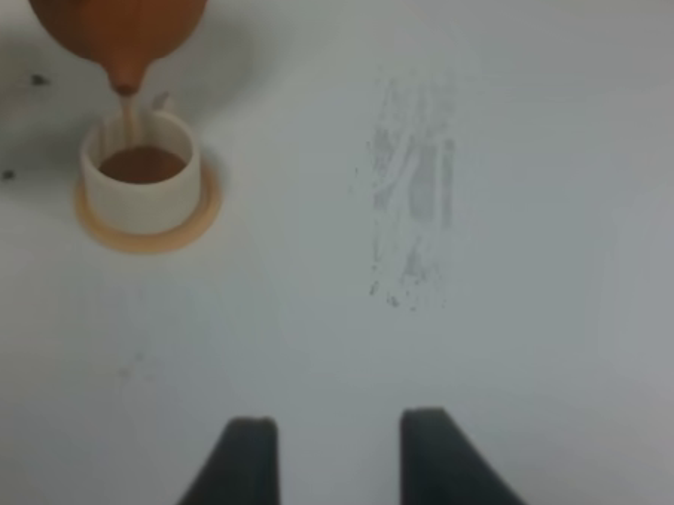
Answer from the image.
### Would the gripper, opening to 4 centimeters, be wide enough for the filled teacup?
no

### State which way the filled teacup must move sideways for it to be horizontally centred in the photo.
right

